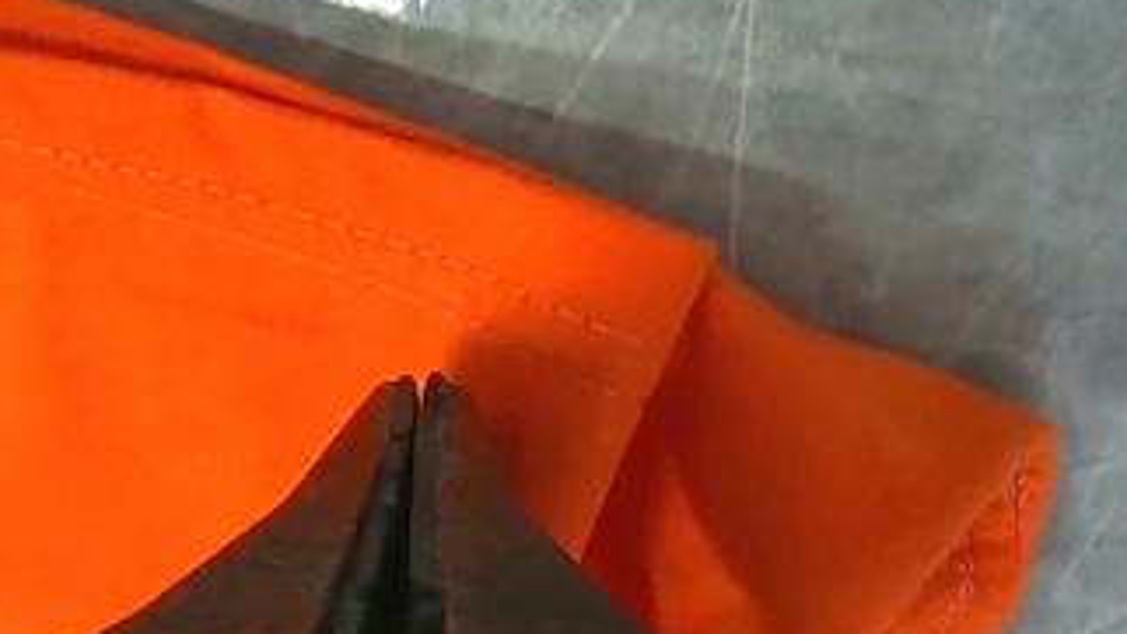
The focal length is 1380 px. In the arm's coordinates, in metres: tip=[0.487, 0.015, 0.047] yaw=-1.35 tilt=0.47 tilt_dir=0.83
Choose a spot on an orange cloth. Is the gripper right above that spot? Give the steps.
Orange cloth: at (33, 281)
Going straight down, the gripper lands at: (463, 342)
Offset right in the picture ≈ -0.062 m
Offset up in the picture ≈ -0.005 m (measured in the arm's xy plane; from this camera angle, the point appears above the landing spot)
Picture right, in the arm's axes = (cos(yaw), sin(yaw)) = (cos(-1.35), sin(-1.35)) = (0.219, -0.976)
Picture up, in the arm's axes = (-sin(yaw), cos(yaw)) = (0.976, 0.219)
Move = offset right · picture right + offset up · picture up = -0.062 · (0.219, -0.976) + (-0.005) · (0.976, 0.219) = (-0.018, 0.059) m
Target = tip + move = (0.487, 0.015) + (-0.018, 0.059) = (0.469, 0.074) m
Length of the move = √((-0.018)² + 0.059²) = 0.062 m
Lined up (within 0.02 m)? 0.062 ≥ 0.02, so no
